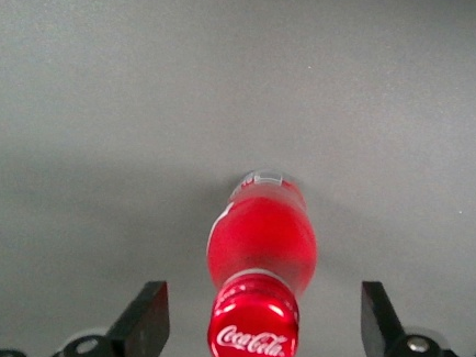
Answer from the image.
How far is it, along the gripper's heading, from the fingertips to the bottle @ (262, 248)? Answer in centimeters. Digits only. 0.9
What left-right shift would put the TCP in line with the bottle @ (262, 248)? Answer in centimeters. 0.1 to the right
